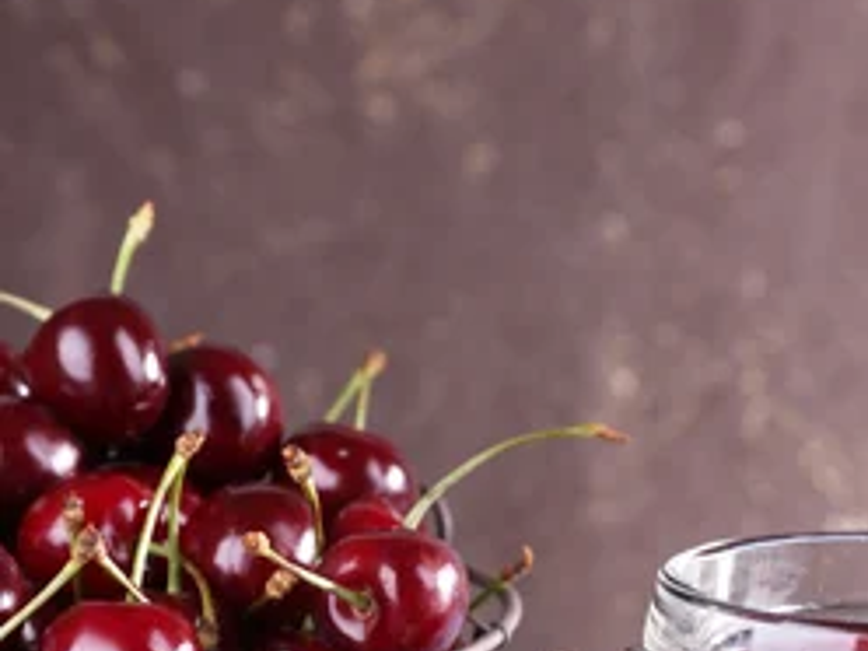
How much is the width of the red cherry at pixel [99, 355]? Roughly is fine. 2 centimeters
